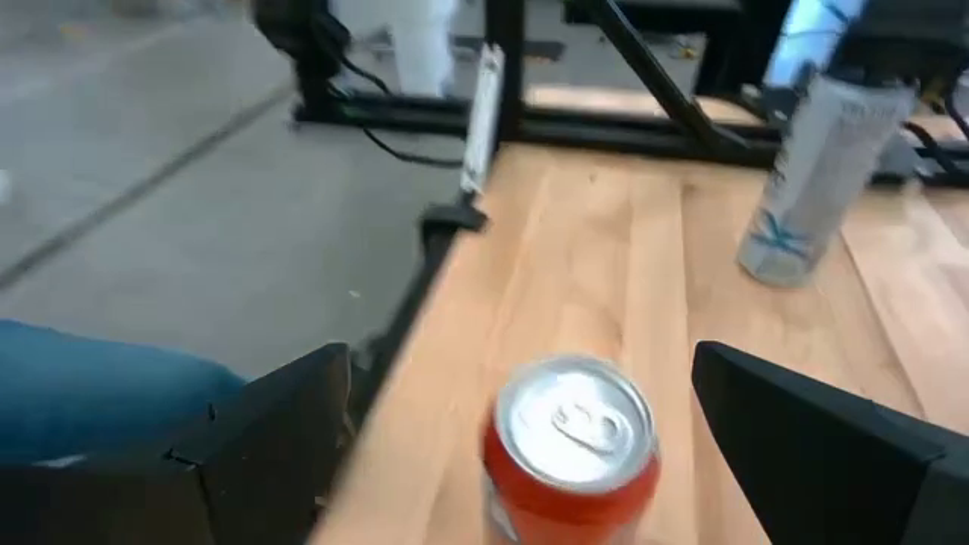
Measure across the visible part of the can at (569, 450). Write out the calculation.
Physical size ~ 5.9 cm
Edges: (482, 450), (657, 450)
Size in pixels = 657 - 482 = 175 px
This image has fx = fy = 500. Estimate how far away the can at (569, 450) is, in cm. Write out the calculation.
Distance from the camera = focal length * physical size / size in pixels = 500 * 5.9 / 175 = 16.9 cm
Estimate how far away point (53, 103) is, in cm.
266.9
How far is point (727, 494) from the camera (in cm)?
26.9
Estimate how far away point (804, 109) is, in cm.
32.4
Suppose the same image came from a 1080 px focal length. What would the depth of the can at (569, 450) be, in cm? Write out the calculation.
Distance from the camera = focal length * physical size / size in pixels = 1080 * 5.9 / 175 = 36.4 cm
